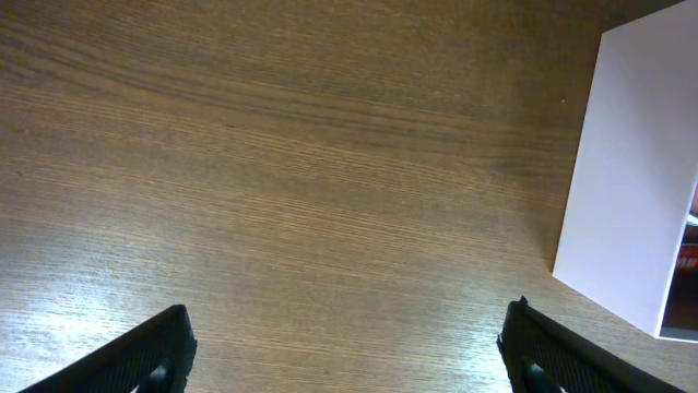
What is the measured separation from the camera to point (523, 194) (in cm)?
27.5

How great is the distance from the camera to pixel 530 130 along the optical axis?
0.267m

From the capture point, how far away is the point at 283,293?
0.908ft

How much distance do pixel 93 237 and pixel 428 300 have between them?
26.1cm

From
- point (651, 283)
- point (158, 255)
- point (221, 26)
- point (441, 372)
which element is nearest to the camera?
point (651, 283)

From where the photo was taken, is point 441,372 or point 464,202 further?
point 441,372

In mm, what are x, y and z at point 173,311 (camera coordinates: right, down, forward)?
(-44, 29, 88)

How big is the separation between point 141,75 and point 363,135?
6.34 inches

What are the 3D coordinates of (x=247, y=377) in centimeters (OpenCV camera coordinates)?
(-8.2, 14.7, 28.6)

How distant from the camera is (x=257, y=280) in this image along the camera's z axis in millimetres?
274

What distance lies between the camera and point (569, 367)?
6.7cm

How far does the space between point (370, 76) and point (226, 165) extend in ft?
0.402

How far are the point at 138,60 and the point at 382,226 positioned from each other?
210 mm

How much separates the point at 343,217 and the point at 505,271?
138 millimetres

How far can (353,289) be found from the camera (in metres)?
0.279

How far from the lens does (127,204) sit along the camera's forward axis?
0.853 ft

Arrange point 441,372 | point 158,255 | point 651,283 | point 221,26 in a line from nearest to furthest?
point 651,283 < point 221,26 < point 158,255 < point 441,372

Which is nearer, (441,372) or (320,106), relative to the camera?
(320,106)

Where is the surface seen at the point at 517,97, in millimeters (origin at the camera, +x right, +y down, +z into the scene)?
(125, -74, 263)

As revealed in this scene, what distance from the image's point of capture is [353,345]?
28.7cm

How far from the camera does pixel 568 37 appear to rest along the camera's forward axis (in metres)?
0.258

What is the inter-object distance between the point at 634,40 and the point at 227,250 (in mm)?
314
